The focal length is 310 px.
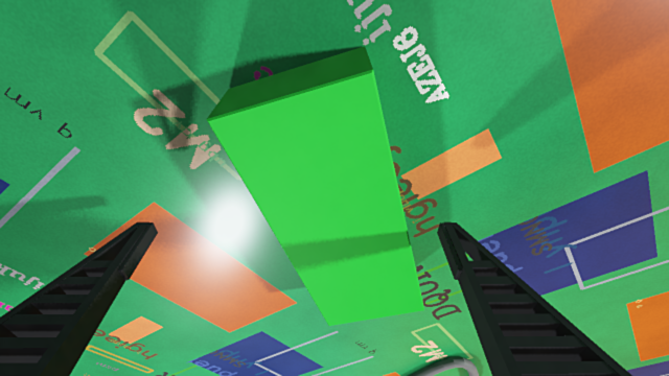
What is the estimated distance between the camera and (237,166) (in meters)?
0.075

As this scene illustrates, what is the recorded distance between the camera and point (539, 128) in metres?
0.091

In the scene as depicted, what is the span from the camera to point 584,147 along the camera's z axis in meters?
0.095

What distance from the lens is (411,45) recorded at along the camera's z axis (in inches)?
3.02

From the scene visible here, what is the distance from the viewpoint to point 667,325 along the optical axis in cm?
16.1

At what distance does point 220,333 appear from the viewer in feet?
0.529

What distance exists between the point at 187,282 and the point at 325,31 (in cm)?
11.6

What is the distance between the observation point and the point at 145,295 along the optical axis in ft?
0.458

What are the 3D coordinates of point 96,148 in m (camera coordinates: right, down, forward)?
(-0.072, -0.012, 0.094)

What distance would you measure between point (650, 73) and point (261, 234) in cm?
12.5

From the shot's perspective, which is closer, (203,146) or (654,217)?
(203,146)

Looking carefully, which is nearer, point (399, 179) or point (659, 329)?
point (399, 179)

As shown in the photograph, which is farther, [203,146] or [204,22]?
[203,146]

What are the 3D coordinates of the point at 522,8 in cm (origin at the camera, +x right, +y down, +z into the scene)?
(4.4, -4.2, 7.2)

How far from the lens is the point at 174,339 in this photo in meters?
0.165

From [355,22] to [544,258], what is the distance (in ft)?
0.388

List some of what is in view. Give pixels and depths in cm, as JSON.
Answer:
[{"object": "block", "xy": [325, 183], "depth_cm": 7.8}]

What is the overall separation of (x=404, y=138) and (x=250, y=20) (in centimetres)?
5.1
